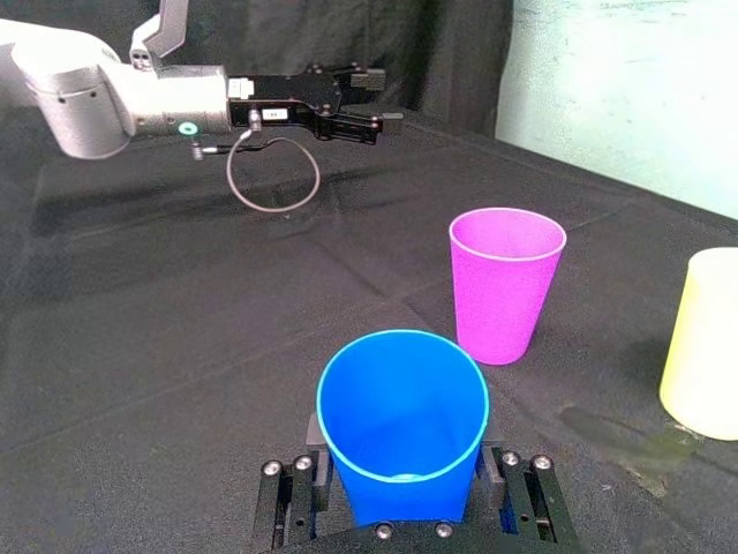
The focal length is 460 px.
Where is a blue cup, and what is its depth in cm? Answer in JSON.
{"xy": [404, 398], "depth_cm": 18.8}
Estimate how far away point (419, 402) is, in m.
0.188
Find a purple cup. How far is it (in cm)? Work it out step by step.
Pixel: (505, 248)
Edges: (507, 208), (507, 362)
Apparent size = 362 - 208 = 154 px
Real size ≈ 9.5 cm
Distance = focal length · real size / apparent size = 460 · 9.5 / 154 = 28.4 cm
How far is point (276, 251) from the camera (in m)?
0.413
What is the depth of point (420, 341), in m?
0.176
